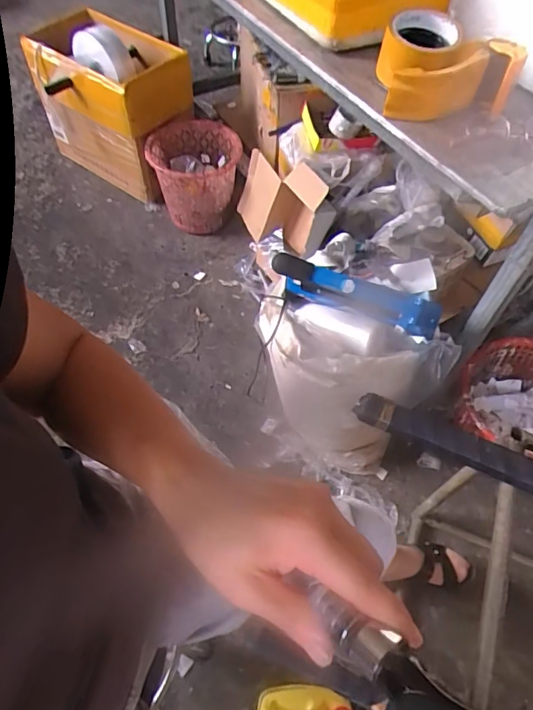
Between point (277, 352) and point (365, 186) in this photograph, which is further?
point (365, 186)

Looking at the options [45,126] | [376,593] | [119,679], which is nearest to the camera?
[376,593]

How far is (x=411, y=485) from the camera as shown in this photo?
1113 millimetres

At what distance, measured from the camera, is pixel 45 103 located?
1.564m

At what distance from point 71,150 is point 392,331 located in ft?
4.571

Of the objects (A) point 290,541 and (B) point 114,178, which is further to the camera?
(B) point 114,178

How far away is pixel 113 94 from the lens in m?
1.357

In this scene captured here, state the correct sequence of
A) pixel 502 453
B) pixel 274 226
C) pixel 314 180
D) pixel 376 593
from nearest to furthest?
pixel 376 593, pixel 502 453, pixel 314 180, pixel 274 226

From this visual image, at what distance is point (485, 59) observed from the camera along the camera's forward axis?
1.689 ft

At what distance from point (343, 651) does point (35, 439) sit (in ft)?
0.668

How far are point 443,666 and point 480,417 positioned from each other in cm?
49.6

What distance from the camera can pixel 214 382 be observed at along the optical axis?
1.275 metres

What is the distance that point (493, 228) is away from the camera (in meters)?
1.188

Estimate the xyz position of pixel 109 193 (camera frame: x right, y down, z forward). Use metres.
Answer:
(-0.538, -0.555, 1.641)

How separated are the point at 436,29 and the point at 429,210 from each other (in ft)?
2.244

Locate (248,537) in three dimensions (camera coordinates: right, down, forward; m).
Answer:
(-0.009, 0.095, 0.247)

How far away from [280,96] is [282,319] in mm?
774

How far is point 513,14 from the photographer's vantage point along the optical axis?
2.489ft

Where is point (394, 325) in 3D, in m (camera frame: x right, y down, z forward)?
(0.228, -0.053, 0.847)

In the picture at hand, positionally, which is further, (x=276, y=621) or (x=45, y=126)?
(x=45, y=126)

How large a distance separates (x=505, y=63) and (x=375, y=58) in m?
0.168

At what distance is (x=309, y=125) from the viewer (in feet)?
4.273

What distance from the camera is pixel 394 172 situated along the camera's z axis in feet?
4.067
